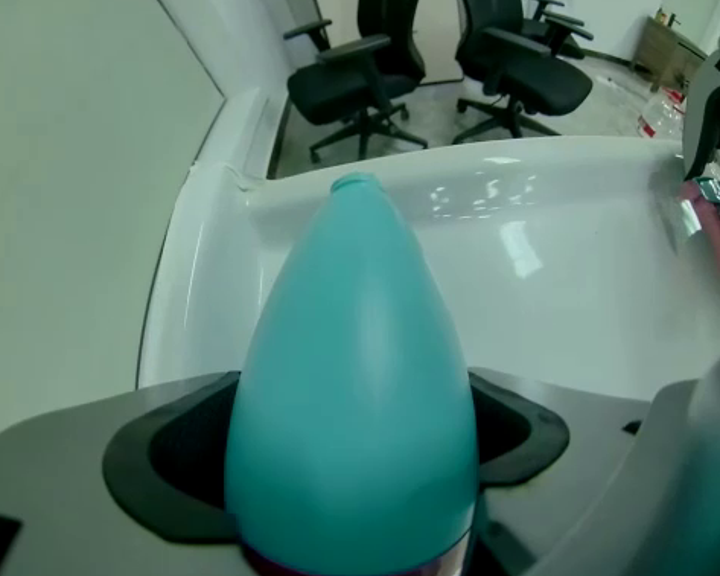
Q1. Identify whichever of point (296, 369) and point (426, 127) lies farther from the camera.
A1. point (426, 127)

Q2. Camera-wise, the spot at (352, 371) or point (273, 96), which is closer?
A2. spot at (352, 371)

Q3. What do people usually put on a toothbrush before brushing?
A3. Toothpaste.

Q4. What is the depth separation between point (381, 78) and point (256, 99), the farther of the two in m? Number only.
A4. 0.342

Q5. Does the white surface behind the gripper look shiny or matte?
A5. Shiny, with light reflections.

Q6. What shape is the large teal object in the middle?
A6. A rounded cone, narrowing at the top.

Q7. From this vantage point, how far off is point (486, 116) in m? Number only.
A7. 1.167

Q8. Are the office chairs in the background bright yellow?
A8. No, they are black.

